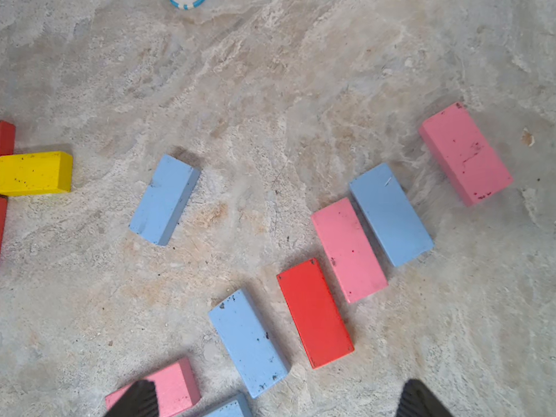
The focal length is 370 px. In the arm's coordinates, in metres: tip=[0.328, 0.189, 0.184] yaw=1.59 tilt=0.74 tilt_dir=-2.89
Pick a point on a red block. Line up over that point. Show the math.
Red block: pixel (321, 327)
Spot straight below the gripper: (325, 328)
Gap right in the image: about -0.003 m
Gap up in the image: about 0.000 m
Image right, in the arm's axes = (cos(yaw), sin(yaw)) = (cos(1.59), sin(1.59)) = (-0.019, 1.000)
Image up, in the arm's axes = (-sin(yaw), cos(yaw)) = (-1.000, -0.019)
Move = gap right * image right + gap up * image up = -0.003 * (-0.019, 1.000) + 0.000 * (-1.000, -0.019) = (0.000, -0.003) m
Goal = tip + move = (0.328, 0.189) + (0.000, -0.003) = (0.328, 0.186) m
Distance to move = sqrt(0.000^2 + (-0.003)^2) = 0.003 m
Lined up already (within 0.02 m)? 0.003 < 0.02, so yes
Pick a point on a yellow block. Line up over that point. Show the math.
Yellow block: pixel (28, 172)
Spot straight below the gripper: (325, 328)
Gap right in the image: about -0.241 m
Gap up in the image: about 0.107 m
Image right, in the arm's axes = (cos(yaw), sin(yaw)) = (cos(1.59), sin(1.59)) = (-0.019, 1.000)
Image up, in the arm's axes = (-sin(yaw), cos(yaw)) = (-1.000, -0.019)
Move = gap right * image right + gap up * image up = -0.241 * (-0.019, 1.000) + 0.107 * (-1.000, -0.019) = (-0.102, -0.243) m
Goal = tip + move = (0.328, 0.189) + (-0.102, -0.243) = (0.226, -0.054) m
Distance to move = sqrt((-0.102)^2 + (-0.243)^2) = 0.264 m
Lined up already (within 0.02 m)? 0.264 >= 0.02, so no
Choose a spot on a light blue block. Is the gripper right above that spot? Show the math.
Light blue block: pixel (165, 198)
Spot straight below the gripper: (325, 328)
Gap right in the image: about -0.117 m
Gap up in the image: about 0.082 m
Image right, in the arm's axes = (cos(yaw), sin(yaw)) = (cos(1.59), sin(1.59)) = (-0.019, 1.000)
Image up, in the arm's axes = (-sin(yaw), cos(yaw)) = (-1.000, -0.019)
Move = gap right * image right + gap up * image up = -0.117 * (-0.019, 1.000) + 0.082 * (-1.000, -0.019) = (-0.080, -0.119) m
Goal = tip + move = (0.328, 0.189) + (-0.080, -0.119) = (0.248, 0.070) m
Distance to move = sqrt((-0.080)^2 + (-0.119)^2) = 0.143 m
Lined up (within 0.02 m)? 0.143 >= 0.02, so no
